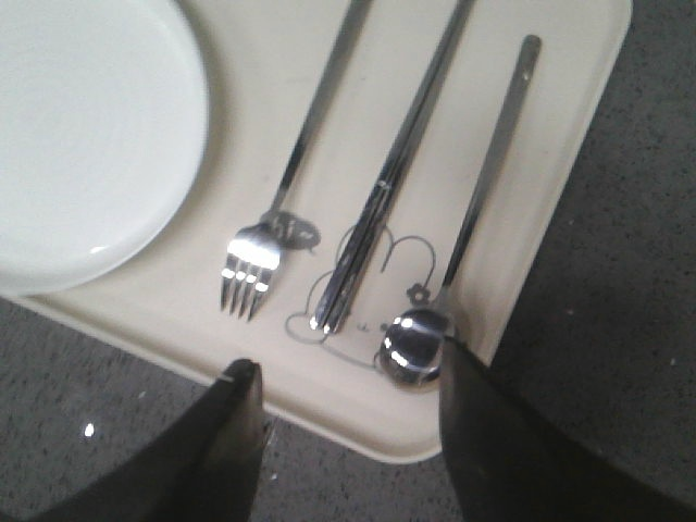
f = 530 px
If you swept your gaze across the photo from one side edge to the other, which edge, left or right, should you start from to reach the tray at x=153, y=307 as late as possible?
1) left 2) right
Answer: 2
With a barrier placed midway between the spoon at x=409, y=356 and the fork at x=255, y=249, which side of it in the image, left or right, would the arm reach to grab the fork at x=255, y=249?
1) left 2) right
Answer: 1
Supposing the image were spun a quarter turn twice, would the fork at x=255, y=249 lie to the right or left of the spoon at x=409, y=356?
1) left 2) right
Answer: 2
